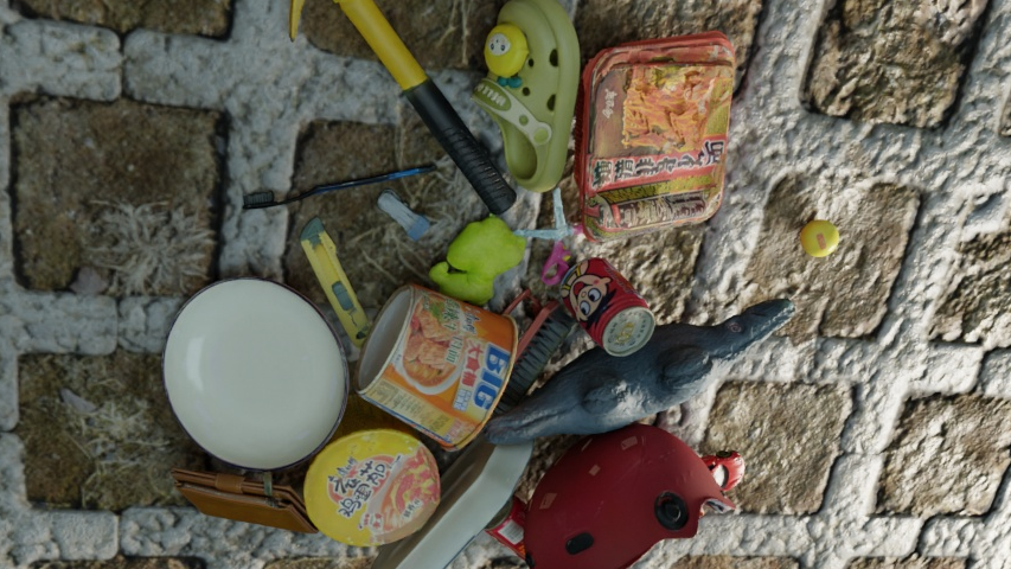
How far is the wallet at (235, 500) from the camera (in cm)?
109.8
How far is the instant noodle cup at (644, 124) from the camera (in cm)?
103.8
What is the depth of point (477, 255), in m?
1.081
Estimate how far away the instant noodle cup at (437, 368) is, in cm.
107.1
